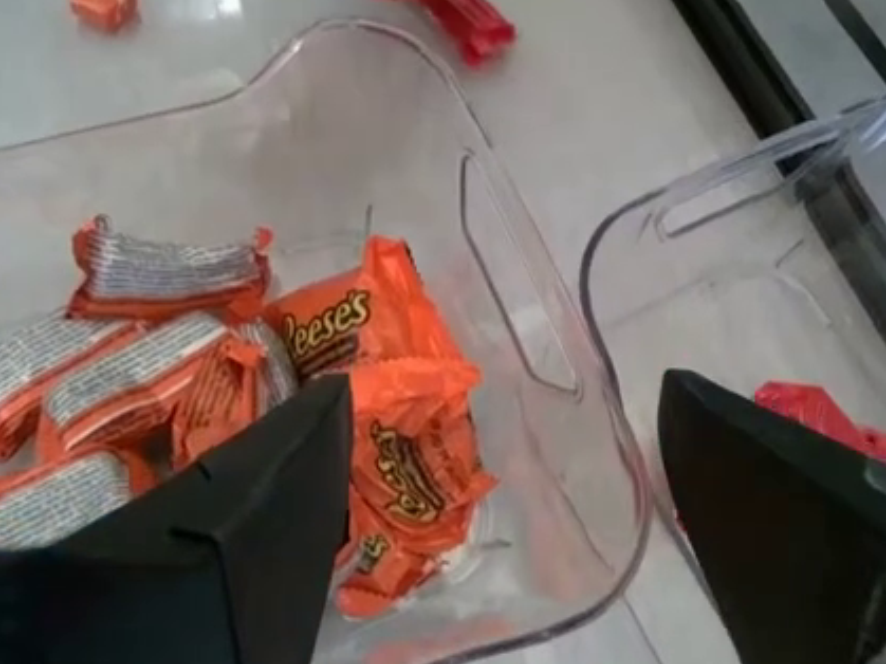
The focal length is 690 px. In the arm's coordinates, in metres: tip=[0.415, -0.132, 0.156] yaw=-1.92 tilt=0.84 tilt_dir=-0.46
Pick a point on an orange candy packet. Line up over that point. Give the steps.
Orange candy packet: at (151, 280)
Spot straight below the gripper: (431, 535)
Error right in the picture ≈ -0.098 m
Error up in the picture ≈ 0.075 m
Picture right, in the arm's axes = (cos(yaw), sin(yaw)) = (cos(-1.92), sin(-1.92)) = (-0.342, -0.940)
Picture up, in the arm's axes = (-sin(yaw), cos(yaw)) = (0.940, -0.342)
Move = error right × picture right + error up × picture up = -0.098 × (-0.342, -0.940) + 0.075 × (0.940, -0.342) = (0.104, 0.066) m
Goal = tip + move = (0.415, -0.132) + (0.104, 0.066) = (0.519, -0.066) m
Length of the move = √(0.104² + 0.066²) = 0.123 m
Lined up before the move (within 0.02 m)? 0.123 ≥ 0.02, so no
